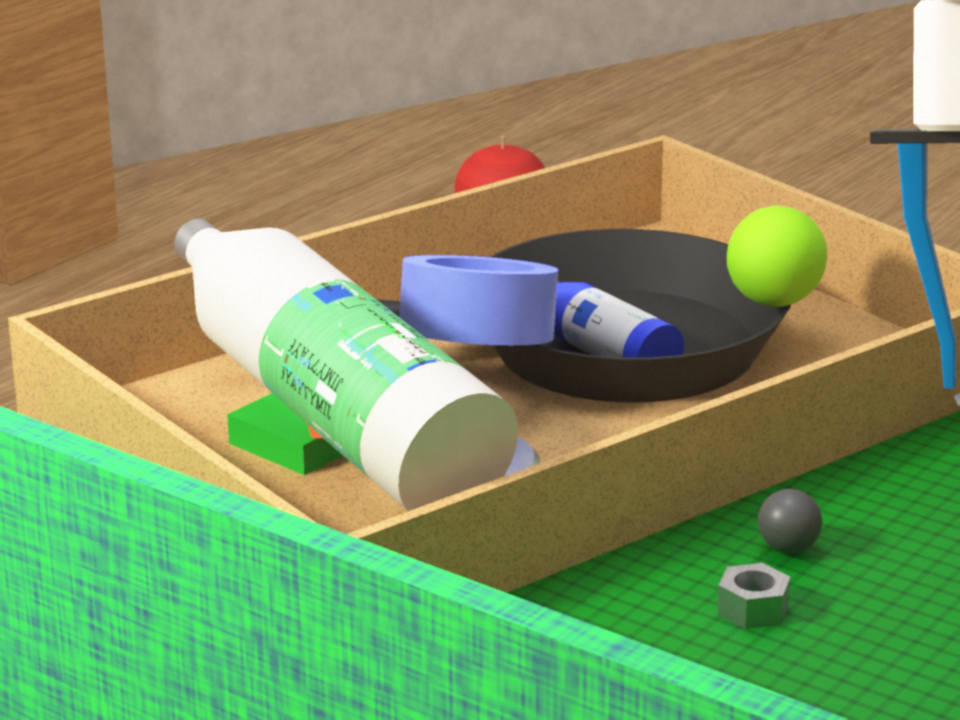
Could you work out the distance between the ball @ (790, 521) and the nut @ (753, 595)? Round it. Write numbers in words.
eight centimetres

Which is the far one, the nut @ (753, 595) or the bottle @ (611, 325)?
the bottle

Tell me the distance from the viewpoint to the ball @ (790, 521). Round it. Write numbers in words.
one hundred forty-two centimetres

Which is closer to the camera if you compare pixel (876, 501) and pixel (465, 249)?
pixel (876, 501)

Pixel (609, 170) is how far from the camera? Round it. Write numbers in words.
one hundred eighty-nine centimetres

How far is it from the bottle @ (611, 325) over to pixel (697, 393)? Round it. Write numbers in words.
eight centimetres

Next: pixel (184, 531) or pixel (951, 230), which is closer to the camera?
pixel (184, 531)

How far away does pixel (210, 440) sit from the point where this was shot? Round it. Write numbers in words.
one hundred fifty-eight centimetres

